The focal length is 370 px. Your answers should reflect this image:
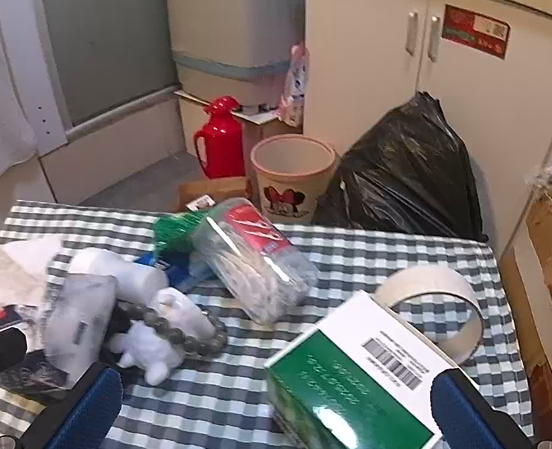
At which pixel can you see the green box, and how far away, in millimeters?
(351, 416), 157 millimeters

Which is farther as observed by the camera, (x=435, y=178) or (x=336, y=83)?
(x=336, y=83)

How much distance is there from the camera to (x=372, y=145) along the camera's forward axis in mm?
831

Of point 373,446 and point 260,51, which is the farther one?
point 260,51

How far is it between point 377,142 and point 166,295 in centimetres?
68.5

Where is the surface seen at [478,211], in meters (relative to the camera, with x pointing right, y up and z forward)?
(0.428, 0.035, 0.709)

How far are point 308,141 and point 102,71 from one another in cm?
77.6

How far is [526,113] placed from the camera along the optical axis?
617 millimetres

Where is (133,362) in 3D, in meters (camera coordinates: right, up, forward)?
(-0.103, -0.097, 0.241)

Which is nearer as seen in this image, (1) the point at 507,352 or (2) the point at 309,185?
(1) the point at 507,352

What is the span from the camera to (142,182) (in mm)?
1398

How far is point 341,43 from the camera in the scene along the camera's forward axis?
2.884 feet

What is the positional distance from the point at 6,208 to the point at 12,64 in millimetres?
497

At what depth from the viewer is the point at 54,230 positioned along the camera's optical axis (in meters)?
0.381

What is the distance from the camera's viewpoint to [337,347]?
18.6cm

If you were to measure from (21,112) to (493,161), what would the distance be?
4.363ft

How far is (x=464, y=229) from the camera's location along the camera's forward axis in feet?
2.366

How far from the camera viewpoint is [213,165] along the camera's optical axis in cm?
112.2
